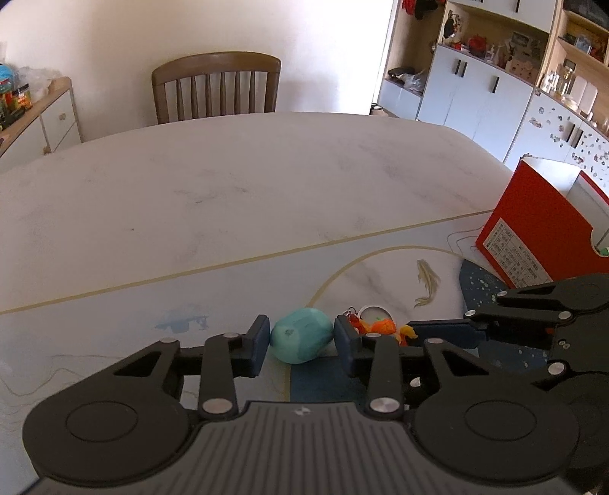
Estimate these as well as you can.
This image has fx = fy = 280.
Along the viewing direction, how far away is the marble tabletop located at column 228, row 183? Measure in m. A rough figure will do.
That's 0.28 m.

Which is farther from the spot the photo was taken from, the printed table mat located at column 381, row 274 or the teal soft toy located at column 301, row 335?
That would be the printed table mat.

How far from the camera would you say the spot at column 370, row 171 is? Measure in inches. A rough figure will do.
13 in or so.

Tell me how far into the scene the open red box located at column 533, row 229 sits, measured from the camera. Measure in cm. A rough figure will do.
Around 19 cm.

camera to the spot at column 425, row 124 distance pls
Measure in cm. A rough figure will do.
Around 52 cm.

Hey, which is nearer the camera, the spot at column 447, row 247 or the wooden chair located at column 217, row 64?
It looks like the spot at column 447, row 247 is nearer.

